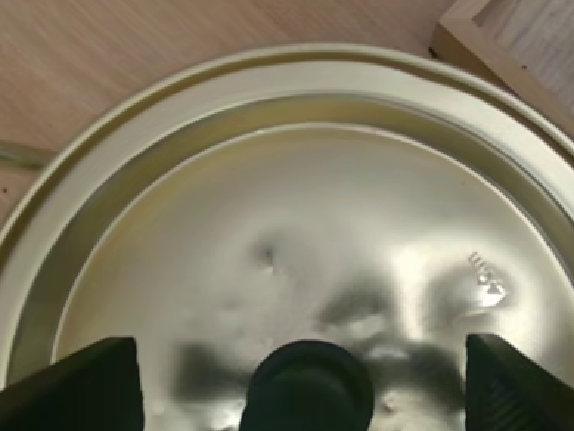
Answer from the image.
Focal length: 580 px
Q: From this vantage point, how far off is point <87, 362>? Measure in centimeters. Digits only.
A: 10.2
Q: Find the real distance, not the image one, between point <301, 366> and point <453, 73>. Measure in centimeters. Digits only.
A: 7.6
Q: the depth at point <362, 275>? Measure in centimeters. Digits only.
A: 13.3
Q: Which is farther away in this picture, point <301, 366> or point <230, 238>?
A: point <230, 238>
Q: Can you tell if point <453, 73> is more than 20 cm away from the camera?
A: No
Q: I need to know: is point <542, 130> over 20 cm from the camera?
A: No
